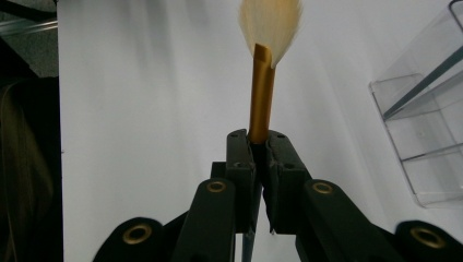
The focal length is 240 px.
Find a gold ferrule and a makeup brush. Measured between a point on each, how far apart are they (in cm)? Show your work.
Gold ferrule: pixel (262, 70), depth ≈ 8.6 cm
Makeup brush: pixel (265, 44), depth ≈ 8.2 cm
Difference across the image ≈ 0.8 cm
Depth difference = 8.6 - 8.2 = 0.4 cm
Distance = √(difference across the image² + depth difference²) = √(0.8² + 0.4²) = 0.9 cm
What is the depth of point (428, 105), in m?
0.17
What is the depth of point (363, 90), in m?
0.24
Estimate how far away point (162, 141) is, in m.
0.24
